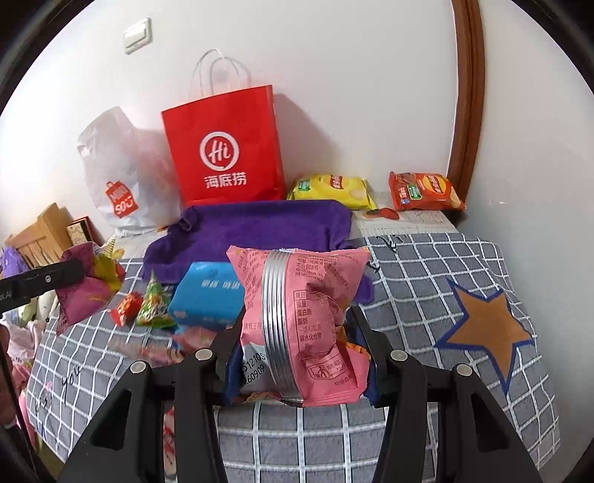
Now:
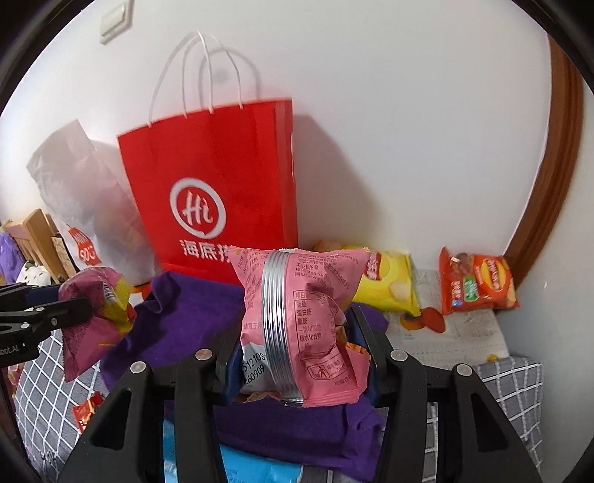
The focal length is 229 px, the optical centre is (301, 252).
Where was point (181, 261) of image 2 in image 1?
[204, 195]
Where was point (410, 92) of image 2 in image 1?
[343, 71]
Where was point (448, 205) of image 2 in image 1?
[385, 139]
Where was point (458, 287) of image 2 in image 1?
[404, 191]
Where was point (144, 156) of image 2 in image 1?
[182, 122]
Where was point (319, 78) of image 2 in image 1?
[286, 71]
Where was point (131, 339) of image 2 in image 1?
[169, 243]
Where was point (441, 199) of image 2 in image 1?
[378, 135]
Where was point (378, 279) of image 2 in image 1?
[340, 188]
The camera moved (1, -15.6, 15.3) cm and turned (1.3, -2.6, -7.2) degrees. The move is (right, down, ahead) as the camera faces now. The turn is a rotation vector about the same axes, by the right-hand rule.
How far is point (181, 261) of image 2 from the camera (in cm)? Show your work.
Same point in image 1: (204, 195)
Lens distortion: too large to triangulate
Depth ≈ 32.3 cm
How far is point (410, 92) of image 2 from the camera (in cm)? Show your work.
Same point in image 1: (343, 71)
Lens distortion: too large to triangulate
Depth ≈ 22.4 cm
